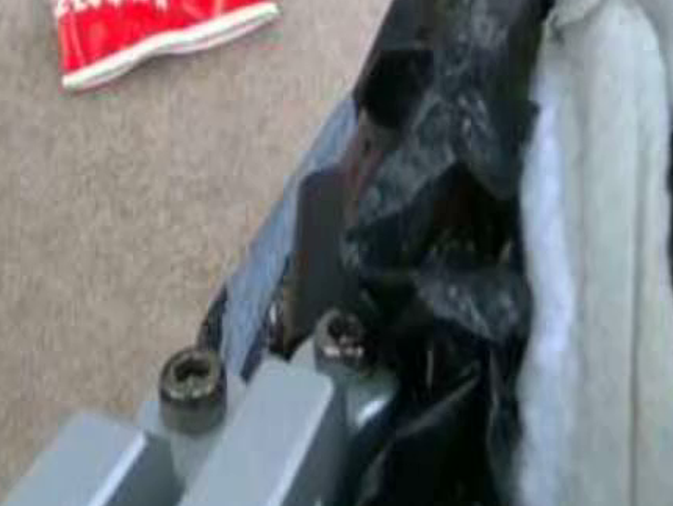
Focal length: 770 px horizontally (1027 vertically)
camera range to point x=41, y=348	17.2 in
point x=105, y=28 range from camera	20.5 in
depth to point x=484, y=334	3.5 in
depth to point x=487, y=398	3.6 in
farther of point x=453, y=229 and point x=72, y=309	point x=72, y=309
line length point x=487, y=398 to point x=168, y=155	17.4 in
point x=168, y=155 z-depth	20.1 in
